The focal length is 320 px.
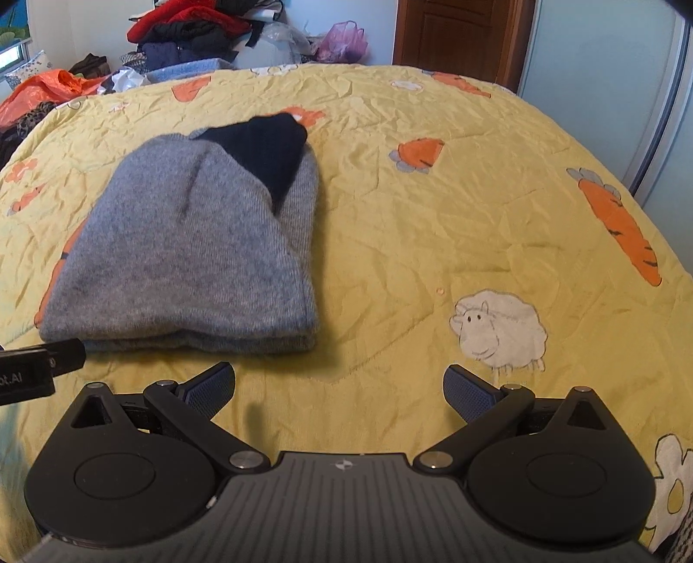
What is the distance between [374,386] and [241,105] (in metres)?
0.494

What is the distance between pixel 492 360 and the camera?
0.184 m

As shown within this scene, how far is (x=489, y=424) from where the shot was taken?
6.9 cm

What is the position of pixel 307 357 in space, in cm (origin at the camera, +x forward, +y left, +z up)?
(18.5, 2.0, -3.9)

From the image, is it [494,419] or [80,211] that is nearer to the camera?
[494,419]

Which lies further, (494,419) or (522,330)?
(522,330)

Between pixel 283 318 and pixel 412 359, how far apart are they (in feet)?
0.262

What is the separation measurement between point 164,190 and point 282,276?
0.471 ft

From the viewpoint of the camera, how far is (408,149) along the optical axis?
0.345m

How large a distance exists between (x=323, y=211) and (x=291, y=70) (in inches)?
20.17

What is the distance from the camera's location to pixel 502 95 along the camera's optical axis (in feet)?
1.873

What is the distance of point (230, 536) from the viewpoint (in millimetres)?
36

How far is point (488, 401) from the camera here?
0.093 m

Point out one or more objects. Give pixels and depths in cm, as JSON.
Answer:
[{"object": "wooden door", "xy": [455, 34], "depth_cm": 170.3}, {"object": "sweater", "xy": [186, 259], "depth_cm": 19.8}, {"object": "printed sheep", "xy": [497, 328], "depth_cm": 19.9}]

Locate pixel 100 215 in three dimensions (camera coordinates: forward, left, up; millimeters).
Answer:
(206, 199, 61)

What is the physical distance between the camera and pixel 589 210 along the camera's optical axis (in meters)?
0.300

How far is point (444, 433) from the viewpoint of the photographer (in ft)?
0.512
